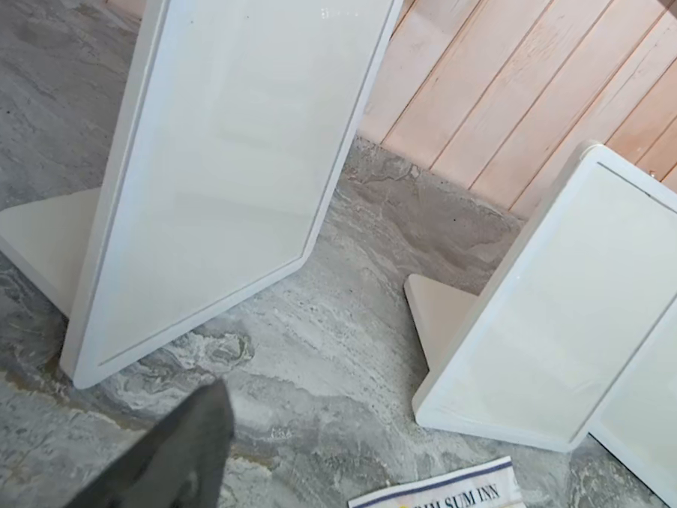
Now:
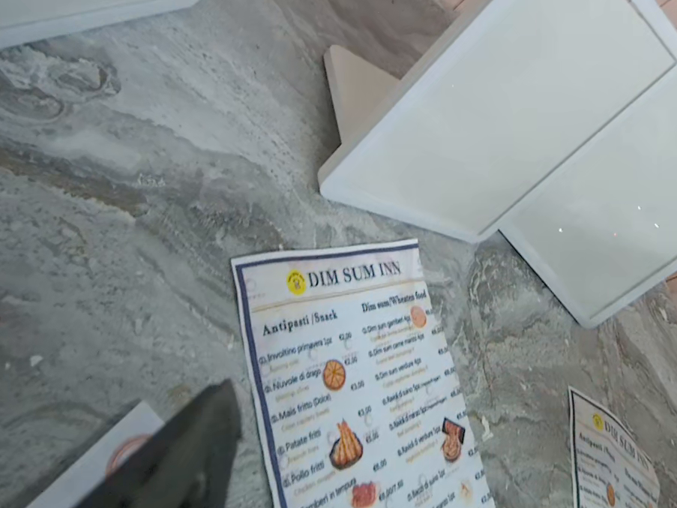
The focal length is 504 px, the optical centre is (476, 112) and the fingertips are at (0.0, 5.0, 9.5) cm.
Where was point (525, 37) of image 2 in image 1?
[573, 247]
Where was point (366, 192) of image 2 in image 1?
[457, 414]
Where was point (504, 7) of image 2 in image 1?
[550, 227]
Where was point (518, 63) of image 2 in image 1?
[572, 270]
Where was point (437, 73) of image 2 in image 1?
[504, 293]
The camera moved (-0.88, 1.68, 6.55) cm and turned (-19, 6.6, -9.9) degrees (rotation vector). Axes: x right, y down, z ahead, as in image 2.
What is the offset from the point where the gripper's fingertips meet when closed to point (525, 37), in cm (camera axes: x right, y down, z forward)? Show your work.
Same point in image 1: (573, 247)
Lens distortion: small, but non-square pixels can throw off triangulation
Depth ≈ 29.2 cm
Right of the camera ≈ 2.8 cm
Down from the camera ≈ -4.1 cm
From the fingertips = (right, down, depth) - fingertips = (2.8, -4.1, 29.2) - (0.0, 5.0, 9.5) = (2.8, -9.1, 19.7) cm
Would the fingertips close on that exact spot? no
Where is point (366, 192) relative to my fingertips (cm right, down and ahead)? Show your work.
Same point in image 1: (457, 414)
Lens distortion: small, but non-square pixels can throw off triangulation
Depth ≈ 32.6 cm
Right of the camera ≈ -7.1 cm
Down from the camera ≈ 4.8 cm
From the fingertips = (right, down, depth) - fingertips = (-7.1, 4.8, 32.6) - (0.0, 5.0, 9.5) = (-7.1, -0.2, 23.1) cm
Would the fingertips close on that exact spot? no
